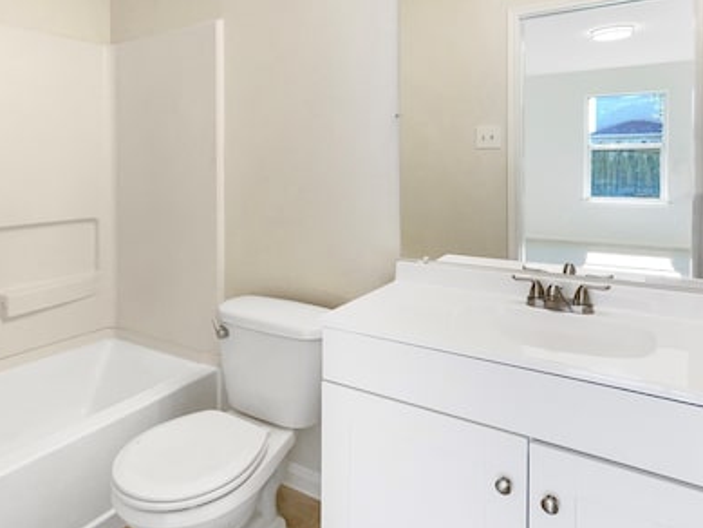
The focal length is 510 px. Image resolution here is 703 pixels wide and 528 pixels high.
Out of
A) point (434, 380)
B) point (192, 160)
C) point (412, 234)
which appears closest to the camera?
point (434, 380)

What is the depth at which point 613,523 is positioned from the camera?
0.97m

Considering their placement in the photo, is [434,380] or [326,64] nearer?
[434,380]

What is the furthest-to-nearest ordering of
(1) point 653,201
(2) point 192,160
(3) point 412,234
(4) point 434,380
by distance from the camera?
(2) point 192,160 → (3) point 412,234 → (1) point 653,201 → (4) point 434,380

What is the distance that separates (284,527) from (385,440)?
0.81 m

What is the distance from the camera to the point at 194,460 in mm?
1394

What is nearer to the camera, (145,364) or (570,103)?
(570,103)

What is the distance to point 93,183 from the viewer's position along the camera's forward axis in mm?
2271

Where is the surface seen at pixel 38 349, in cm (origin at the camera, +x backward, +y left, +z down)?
(-211, 137, 37)

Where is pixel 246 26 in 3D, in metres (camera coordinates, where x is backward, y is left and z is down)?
(-1.87, 0.41, -0.92)

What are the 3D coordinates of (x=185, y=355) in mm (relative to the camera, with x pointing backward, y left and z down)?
(-2208, 744, 398)

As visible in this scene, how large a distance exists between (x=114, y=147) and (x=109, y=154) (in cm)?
4

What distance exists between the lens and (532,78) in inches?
58.4

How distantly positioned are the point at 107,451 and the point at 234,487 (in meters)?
0.57

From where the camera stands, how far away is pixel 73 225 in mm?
2219

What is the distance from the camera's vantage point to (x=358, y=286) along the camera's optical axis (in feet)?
5.84

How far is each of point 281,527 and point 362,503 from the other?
640 millimetres

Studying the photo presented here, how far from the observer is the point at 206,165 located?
6.65ft

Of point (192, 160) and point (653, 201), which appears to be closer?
point (653, 201)

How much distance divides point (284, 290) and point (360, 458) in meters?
0.84

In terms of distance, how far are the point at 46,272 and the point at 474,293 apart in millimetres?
1801

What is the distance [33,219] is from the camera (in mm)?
2024

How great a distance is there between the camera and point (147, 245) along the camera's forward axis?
2.26 m
